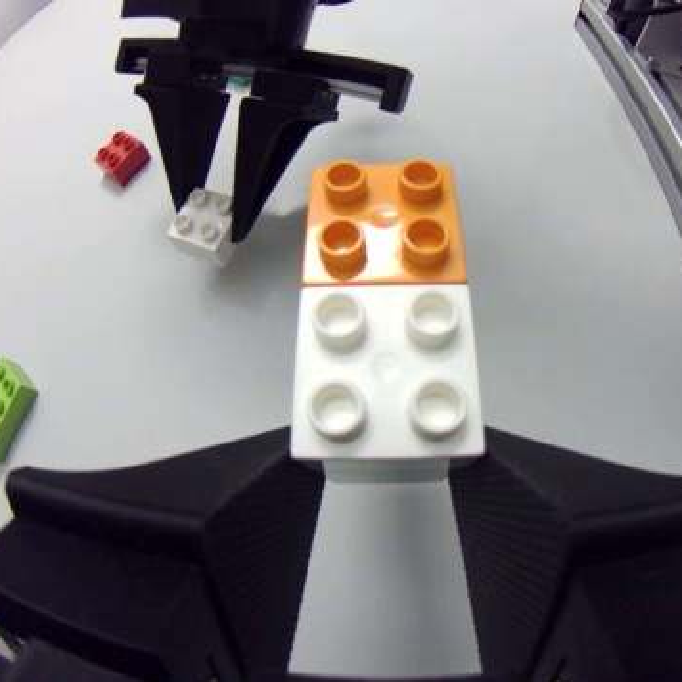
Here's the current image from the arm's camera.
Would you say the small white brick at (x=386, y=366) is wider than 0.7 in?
Yes

